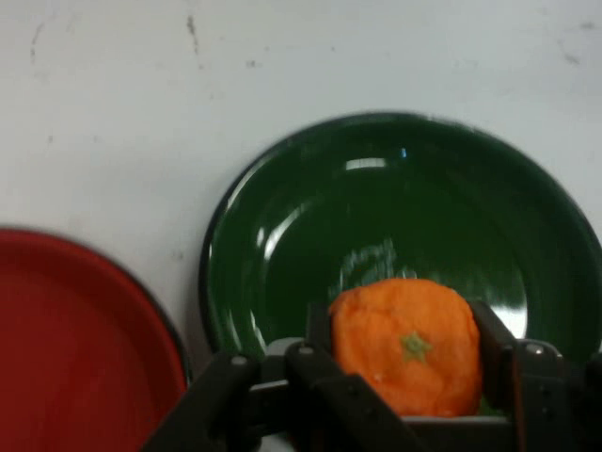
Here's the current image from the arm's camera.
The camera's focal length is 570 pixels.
<question>Let me check the distance from the spot at column 105, row 222 to the green plate located at column 423, row 217.</question>
<answer>19.4 centimeters</answer>
<question>Let me check the distance from the spot at column 520, row 149 to the red plate located at column 75, row 349.</question>
<answer>29.7 centimeters</answer>
<question>Let me check the distance from the spot at column 247, row 334 to the spot at column 106, row 29.</question>
<answer>25.4 centimeters</answer>
<question>Let me check the distance from the spot at column 404, row 220 to the spot at column 118, row 262.</question>
<answer>17.2 centimeters</answer>
<question>How far is the spot at column 106, row 29 beyond the red plate located at column 75, row 349 as seen from the camera?</question>
<answer>10.8 centimeters</answer>
<question>In this image, which is closer: the spot at column 247, row 334 or the spot at column 520, row 149?</question>
<answer>the spot at column 247, row 334</answer>
